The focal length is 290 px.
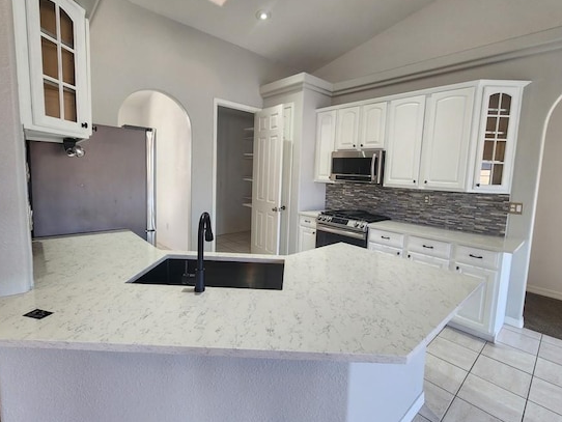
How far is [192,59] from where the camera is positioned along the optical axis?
3.54 meters

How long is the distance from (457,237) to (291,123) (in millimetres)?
2455

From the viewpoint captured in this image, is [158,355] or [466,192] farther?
[466,192]

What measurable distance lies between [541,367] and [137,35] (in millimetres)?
4825

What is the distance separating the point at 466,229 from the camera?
3.00 meters

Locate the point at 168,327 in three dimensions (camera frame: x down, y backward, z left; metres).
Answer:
(0.38, -0.99, 0.37)

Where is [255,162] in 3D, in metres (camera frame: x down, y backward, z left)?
(-0.74, -4.29, 0.37)

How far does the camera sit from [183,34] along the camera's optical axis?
11.3 ft

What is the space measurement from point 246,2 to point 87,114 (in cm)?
237

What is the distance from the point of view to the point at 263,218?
4.18 meters

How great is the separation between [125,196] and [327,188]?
8.94 feet

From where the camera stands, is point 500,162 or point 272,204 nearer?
point 500,162

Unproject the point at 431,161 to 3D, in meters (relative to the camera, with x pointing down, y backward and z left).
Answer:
(-0.52, -2.92, -1.56)

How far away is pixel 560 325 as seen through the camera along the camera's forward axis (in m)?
2.83

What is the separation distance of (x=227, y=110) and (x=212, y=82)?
2.17 m

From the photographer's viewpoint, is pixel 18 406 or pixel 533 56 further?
pixel 533 56

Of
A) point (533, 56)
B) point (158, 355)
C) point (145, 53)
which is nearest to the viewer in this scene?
point (158, 355)

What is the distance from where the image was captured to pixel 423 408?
183 centimetres

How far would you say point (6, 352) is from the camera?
3.57ft

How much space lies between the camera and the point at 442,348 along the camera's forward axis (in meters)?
2.45

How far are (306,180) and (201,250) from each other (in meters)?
2.91

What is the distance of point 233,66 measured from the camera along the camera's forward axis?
3.90 metres

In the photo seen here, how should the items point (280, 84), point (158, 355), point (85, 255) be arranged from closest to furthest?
point (158, 355)
point (85, 255)
point (280, 84)
